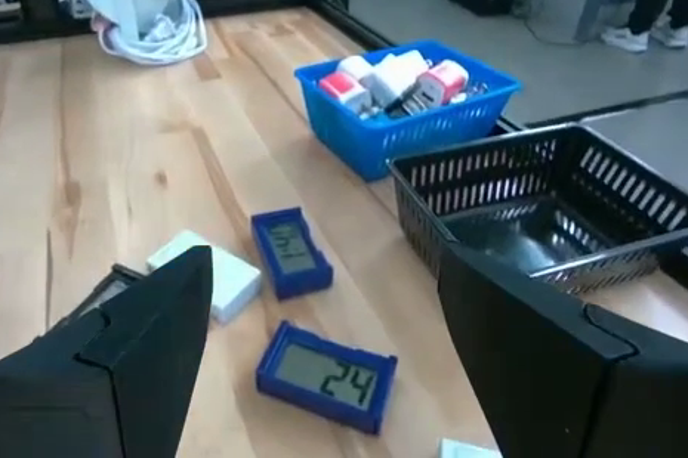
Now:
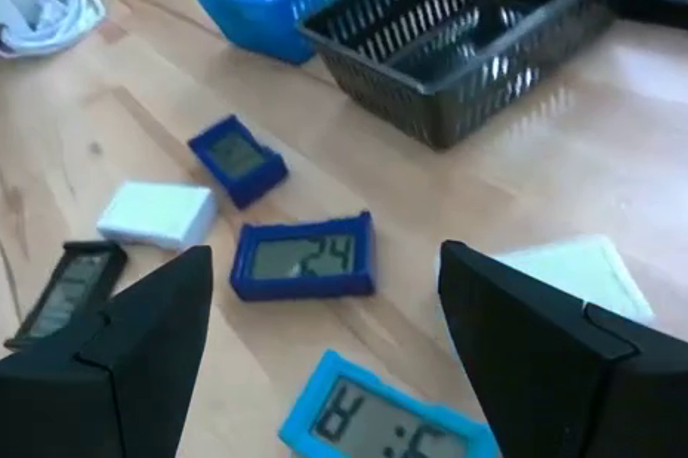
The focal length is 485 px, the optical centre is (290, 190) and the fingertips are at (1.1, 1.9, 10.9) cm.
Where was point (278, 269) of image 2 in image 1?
[301, 377]
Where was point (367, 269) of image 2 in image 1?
[380, 413]
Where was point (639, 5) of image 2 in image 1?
[679, 266]
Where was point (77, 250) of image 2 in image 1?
[120, 274]
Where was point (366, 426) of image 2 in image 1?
out of view
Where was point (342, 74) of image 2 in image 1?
[407, 215]
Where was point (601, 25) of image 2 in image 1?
[644, 271]
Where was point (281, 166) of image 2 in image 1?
[329, 278]
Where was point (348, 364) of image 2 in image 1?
out of view
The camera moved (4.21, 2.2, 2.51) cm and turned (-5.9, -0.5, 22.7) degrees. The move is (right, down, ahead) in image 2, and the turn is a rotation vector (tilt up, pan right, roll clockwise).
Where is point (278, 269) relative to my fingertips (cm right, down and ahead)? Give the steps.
In image 1: (301, 377)
Lens distortion: small
Without the rotation = (301, 377) rotated by (5.9, 0.5, -22.7) degrees = (364, 304)
Disparity in x = 364 - 278 = 86 px
Pixels from centre = 364 - 290 = 74 px
Depth = (focal length * move right - pixels from centre * move ahead) / disparity = (485 * 4.21 - 74 * 2.51) / 86 = (2041.85 - 185.74) / 86 = 1856.11 / 86 = 21.6 cm
Right of the camera = (x - centre x) * depth / focal length = (278 - 290) * 21.6 / 485 = -0.5 cm
Down from the camera = (y - centre y) * depth / focal length = (269 - 190) * 21.6 / 485 = 3.5 cm
Offset = (right, down, depth) - fingertips = (-0.5, 3.5, 21.6) - (1.1, 1.9, 10.9) = (-1.6, 1.6, 10.7) cm
Would the fingertips close on that exact spot? no
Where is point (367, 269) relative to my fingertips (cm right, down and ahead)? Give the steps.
In image 1: (380, 413)
Lens distortion: small
Without the rotation = (380, 413) rotated by (5.9, 0.5, -22.7) degrees = (448, 307)
Disparity in x = 448 - 367 = 81 px
Pixels from centre = 448 - 290 = 158 px
Depth = (focal length * move right - pixels from centre * move ahead) / disparity = (485 * 4.21 - 158 * 2.51) / 81 = (2041.85 - 396.58) / 81 = 1645.27 / 81 = 20.3 cm
Right of the camera = (x - centre x) * depth / focal length = (367 - 290) * 20.3 / 485 = 3.2 cm
Down from the camera = (y - centre y) * depth / focal length = (269 - 190) * 20.3 / 485 = 3.3 cm
Offset = (right, down, depth) - fingertips = (3.2, 3.3, 20.3) - (1.1, 1.9, 10.9) = (2.1, 1.4, 9.4) cm
Would the fingertips close on that exact spot? no
